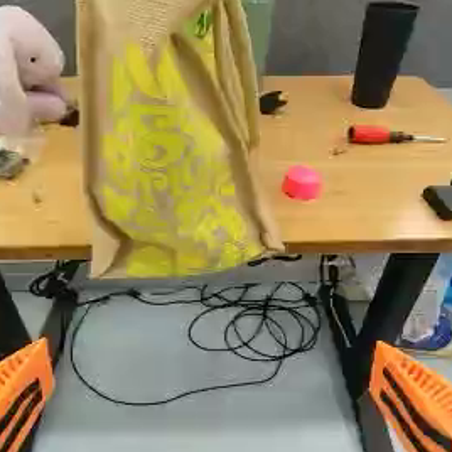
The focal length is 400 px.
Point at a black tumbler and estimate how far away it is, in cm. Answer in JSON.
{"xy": [390, 21], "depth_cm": 69.0}
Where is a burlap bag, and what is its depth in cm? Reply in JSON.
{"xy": [150, 9], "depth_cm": 25.3}
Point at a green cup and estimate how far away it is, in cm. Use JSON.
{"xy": [258, 4], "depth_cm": 72.3}
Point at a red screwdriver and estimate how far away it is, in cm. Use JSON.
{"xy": [360, 134], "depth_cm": 66.8}
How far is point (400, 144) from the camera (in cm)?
68.2
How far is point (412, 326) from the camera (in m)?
1.194
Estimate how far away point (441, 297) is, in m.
1.121
